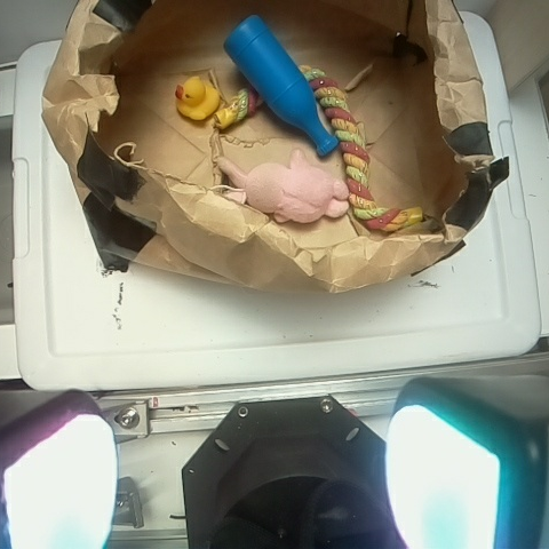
Tell me the distance from the camera to the yellow duck. No need to be exact. Reply in plain English.

I'd say 30 cm.

Width of the yellow duck greater than 8 cm? Yes or no?

no

